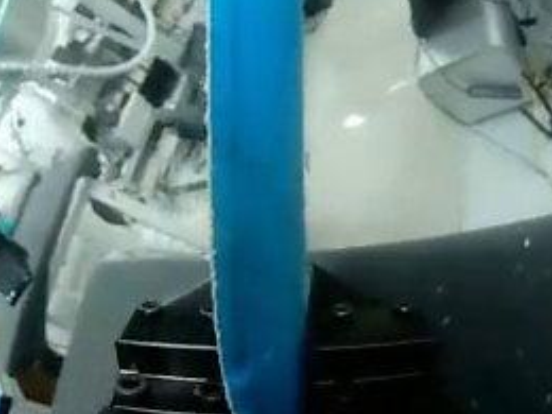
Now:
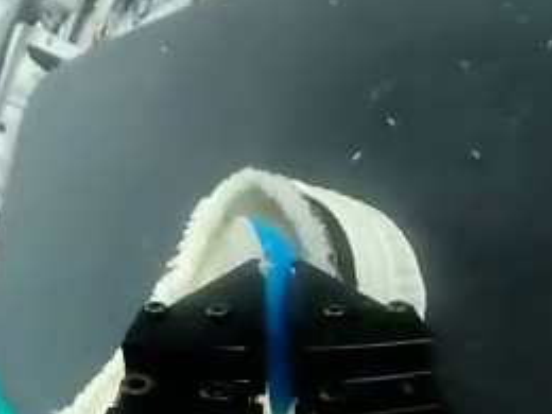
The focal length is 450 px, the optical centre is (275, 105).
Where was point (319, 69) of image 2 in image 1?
hidden
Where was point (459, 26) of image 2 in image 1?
[472, 361]
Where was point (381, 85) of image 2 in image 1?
hidden
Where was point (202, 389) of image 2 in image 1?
on the gripper
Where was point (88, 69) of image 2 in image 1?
[149, 277]
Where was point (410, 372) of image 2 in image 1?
on the gripper
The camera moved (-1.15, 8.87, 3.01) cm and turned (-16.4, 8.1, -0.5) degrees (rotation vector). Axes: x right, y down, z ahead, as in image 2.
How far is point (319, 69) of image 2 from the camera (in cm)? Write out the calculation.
Same point in image 1: hidden, so can't triangulate
Estimated depth ≈ 20.1 cm
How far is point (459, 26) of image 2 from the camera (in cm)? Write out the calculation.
Same point in image 1: (472, 361)
Lens distortion: too large to triangulate
Estimated depth ≈ 15.8 cm
